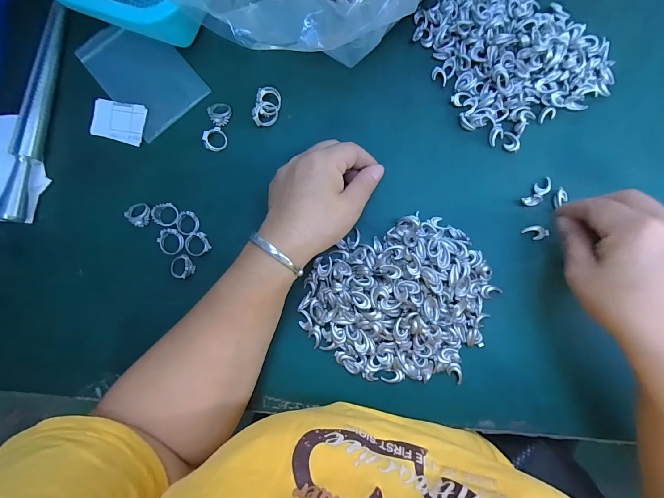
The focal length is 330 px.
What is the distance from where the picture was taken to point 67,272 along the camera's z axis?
315 mm

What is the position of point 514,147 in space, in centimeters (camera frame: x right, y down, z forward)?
(16.7, -9.3, 30.2)

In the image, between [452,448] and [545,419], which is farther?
[545,419]

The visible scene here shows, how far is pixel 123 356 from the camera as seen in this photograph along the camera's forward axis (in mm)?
306

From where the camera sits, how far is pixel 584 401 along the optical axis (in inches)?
11.39

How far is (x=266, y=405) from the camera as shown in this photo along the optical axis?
29.7cm

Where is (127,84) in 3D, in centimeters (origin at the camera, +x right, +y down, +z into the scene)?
(-19.8, -15.9, 32.0)

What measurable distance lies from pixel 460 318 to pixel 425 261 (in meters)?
0.063

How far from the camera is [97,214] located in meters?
0.313

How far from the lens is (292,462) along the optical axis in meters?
0.173

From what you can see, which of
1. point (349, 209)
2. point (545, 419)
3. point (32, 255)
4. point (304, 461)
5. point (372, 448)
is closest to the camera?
point (304, 461)

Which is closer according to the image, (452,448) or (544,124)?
(452,448)

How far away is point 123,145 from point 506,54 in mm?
366

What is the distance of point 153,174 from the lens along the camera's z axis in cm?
31.7

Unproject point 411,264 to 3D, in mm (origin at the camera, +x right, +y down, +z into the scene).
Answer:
(67, 13, 276)

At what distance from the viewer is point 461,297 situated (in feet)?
0.904

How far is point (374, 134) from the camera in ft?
1.023

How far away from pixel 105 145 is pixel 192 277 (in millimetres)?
153

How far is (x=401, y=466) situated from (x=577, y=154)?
1.009 feet

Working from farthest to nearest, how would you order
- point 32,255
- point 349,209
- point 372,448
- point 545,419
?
1. point 32,255
2. point 545,419
3. point 349,209
4. point 372,448

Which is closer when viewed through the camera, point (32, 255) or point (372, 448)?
point (372, 448)

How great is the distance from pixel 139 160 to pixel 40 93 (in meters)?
0.106

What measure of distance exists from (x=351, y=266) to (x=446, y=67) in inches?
8.23
